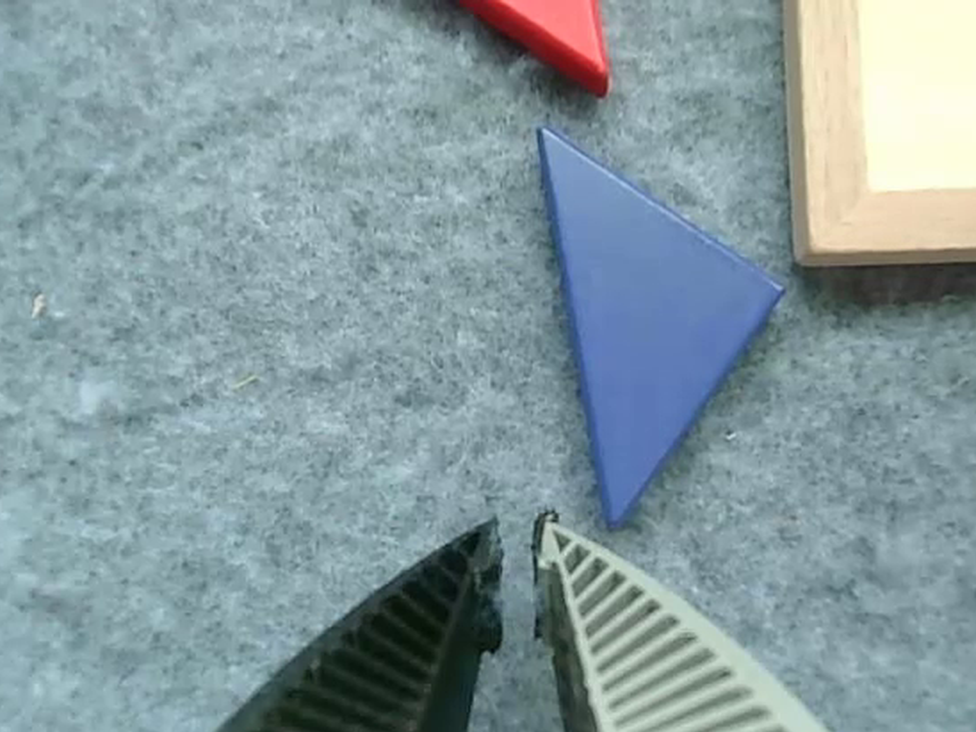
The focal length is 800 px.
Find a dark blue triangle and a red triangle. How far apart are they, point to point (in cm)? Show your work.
Dark blue triangle: at (643, 328), depth ≈ 12.6 cm
Red triangle: at (545, 27), depth ≈ 13.0 cm
Offset in the image plane ≈ 5.1 cm
Depth offset = 13.0 - 12.6 = 0.4 cm
Total distance = sqrt(offset in the image plane^2 + depth offset^2) = sqrt(5.1^2 + 0.4^2) = 5.1 cm
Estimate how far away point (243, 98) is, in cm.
14.0
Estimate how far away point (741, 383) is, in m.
0.134
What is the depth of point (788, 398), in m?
0.133
